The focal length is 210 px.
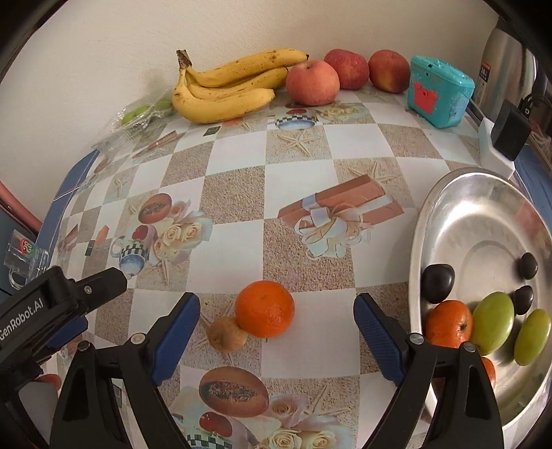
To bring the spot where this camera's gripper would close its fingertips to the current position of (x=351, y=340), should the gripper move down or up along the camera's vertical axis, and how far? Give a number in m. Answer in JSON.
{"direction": "down", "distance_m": 0.031}

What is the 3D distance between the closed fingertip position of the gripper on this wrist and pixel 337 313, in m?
0.044

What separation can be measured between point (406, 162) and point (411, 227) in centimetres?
7.5

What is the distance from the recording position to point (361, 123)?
210mm

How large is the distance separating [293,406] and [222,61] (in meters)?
0.489

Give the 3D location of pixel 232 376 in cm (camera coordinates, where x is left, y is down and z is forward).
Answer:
(3.0, 9.8, 12.4)

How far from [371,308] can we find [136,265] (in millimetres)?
211

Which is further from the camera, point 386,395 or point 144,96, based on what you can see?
point 144,96

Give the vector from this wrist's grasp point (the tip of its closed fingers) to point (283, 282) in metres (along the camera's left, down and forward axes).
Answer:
(-0.005, -0.004, 0.021)

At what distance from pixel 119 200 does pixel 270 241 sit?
23.7cm

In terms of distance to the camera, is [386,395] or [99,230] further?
[99,230]

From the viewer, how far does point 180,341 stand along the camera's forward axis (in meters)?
0.083

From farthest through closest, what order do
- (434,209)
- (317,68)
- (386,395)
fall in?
(317,68), (434,209), (386,395)

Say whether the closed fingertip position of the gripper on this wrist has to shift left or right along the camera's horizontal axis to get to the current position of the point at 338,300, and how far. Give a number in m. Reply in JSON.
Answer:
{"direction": "right", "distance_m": 0.042}

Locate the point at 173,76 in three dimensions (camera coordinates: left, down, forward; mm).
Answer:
(205, -325, 299)

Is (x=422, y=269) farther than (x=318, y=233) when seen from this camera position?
No

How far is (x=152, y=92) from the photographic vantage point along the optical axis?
0.319 m

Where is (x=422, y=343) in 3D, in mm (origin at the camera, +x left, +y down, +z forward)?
(-60, 43, 63)

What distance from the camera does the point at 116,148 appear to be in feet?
1.129

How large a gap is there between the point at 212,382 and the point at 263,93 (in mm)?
320

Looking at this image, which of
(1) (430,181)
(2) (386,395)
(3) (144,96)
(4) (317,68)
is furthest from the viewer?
(3) (144,96)

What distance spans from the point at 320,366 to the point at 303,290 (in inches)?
2.19

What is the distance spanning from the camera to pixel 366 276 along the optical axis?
0.456 feet

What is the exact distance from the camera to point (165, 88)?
31.1cm

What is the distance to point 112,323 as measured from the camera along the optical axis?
159 millimetres

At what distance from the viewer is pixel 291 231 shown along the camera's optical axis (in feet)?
0.543

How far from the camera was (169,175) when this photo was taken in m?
0.231
